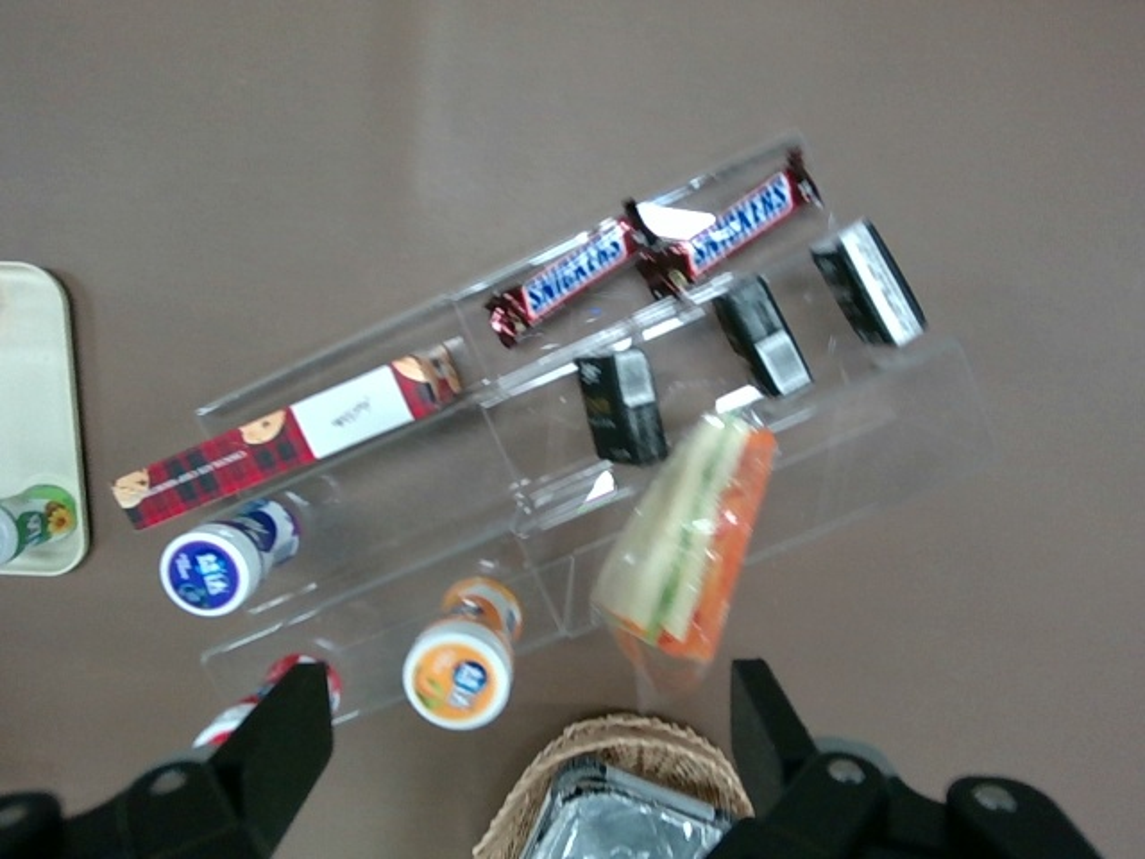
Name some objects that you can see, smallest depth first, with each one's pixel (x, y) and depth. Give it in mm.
1. chocolate bar: [868, 285], 404 mm
2. chocolate bar: [748, 314], 408 mm
3. white bottle: [213, 568], 417 mm
4. chocolate bar: [618, 389], 418 mm
5. chocolate bar: [387, 398], 459 mm
6. chocolate bar: [670, 267], 506 mm
7. chocolate bar: [519, 308], 510 mm
8. silver foil package: [593, 809], 540 mm
9. wicker basket: [655, 750], 562 mm
10. green label bottle: [45, 512], 564 mm
11. clear plastic tray: [508, 484], 577 mm
12. white tray: [40, 423], 584 mm

